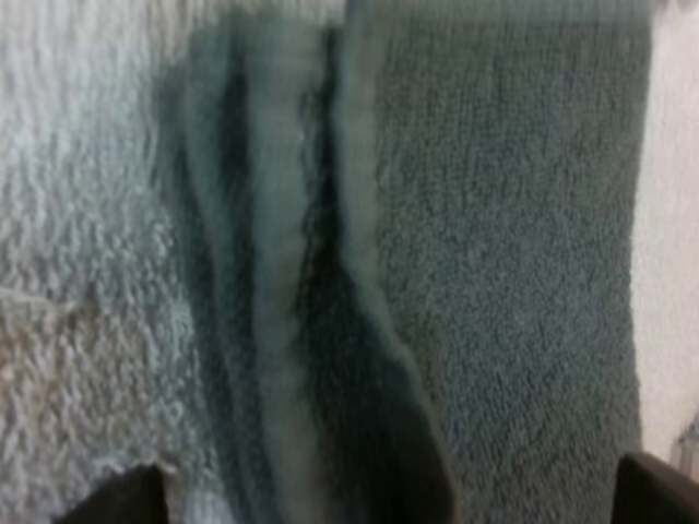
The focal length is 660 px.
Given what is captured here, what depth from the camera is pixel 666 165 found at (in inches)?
10.56

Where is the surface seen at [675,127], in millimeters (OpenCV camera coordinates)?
(125, -59, 268)

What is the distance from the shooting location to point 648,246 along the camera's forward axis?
0.269 meters

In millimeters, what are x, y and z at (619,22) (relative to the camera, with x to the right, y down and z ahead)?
(82, -81, 214)

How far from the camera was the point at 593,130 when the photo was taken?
21.4 cm

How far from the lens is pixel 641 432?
0.302m

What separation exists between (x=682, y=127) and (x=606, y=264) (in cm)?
7.9

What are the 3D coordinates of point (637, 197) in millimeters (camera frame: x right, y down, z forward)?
(102, -29, 251)

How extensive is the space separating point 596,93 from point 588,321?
0.078m

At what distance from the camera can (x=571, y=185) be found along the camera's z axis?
0.209 metres

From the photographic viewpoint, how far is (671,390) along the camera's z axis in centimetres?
32.8

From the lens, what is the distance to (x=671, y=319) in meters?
0.310

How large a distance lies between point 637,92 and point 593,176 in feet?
0.132

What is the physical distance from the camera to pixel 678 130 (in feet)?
0.890

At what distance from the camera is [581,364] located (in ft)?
0.783

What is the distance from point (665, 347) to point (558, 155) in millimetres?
154
